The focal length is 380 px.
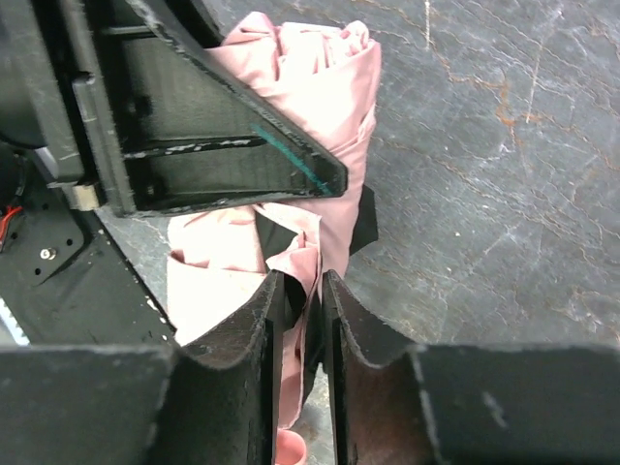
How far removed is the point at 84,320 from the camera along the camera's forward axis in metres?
0.32

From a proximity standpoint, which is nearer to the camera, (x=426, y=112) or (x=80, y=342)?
(x=426, y=112)

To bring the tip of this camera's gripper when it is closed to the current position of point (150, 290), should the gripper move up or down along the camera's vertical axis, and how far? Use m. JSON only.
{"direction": "down", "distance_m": 0.029}

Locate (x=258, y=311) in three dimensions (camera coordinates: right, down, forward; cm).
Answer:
(-1.3, 2.1, 10.1)

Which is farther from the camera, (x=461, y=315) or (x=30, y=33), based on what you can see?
(x=461, y=315)

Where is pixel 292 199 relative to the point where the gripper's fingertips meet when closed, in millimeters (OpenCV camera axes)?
(-4, -32, 3)

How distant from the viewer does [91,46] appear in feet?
0.37

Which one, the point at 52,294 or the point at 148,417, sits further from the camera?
the point at 52,294

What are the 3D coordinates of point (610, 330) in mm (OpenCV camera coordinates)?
(203, 65, 252)

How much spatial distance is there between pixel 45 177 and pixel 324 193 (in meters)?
0.30

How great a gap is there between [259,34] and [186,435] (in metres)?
0.13

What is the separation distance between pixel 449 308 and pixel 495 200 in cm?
8.4

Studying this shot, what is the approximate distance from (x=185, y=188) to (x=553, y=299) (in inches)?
9.91

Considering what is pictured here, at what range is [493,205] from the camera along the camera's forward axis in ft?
0.88

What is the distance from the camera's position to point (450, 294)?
27.1cm

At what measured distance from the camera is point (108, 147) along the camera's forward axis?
12.7 cm

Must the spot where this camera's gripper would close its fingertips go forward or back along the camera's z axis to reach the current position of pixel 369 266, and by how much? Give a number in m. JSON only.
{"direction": "forward", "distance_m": 0.133}

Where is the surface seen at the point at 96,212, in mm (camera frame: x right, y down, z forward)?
(-184, -18, 327)

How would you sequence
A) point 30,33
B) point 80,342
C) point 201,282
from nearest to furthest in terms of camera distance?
point 30,33 → point 201,282 → point 80,342

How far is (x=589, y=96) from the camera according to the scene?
25.9 cm

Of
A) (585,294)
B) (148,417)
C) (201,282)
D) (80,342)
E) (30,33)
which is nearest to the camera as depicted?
(148,417)

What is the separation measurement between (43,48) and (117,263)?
0.23 metres

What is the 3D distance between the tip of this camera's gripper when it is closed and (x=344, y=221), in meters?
0.03

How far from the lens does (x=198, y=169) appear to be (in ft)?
0.47

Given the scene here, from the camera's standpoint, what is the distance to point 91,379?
0.03m

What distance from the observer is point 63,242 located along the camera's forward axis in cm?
32.2

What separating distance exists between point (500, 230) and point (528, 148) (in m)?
0.06
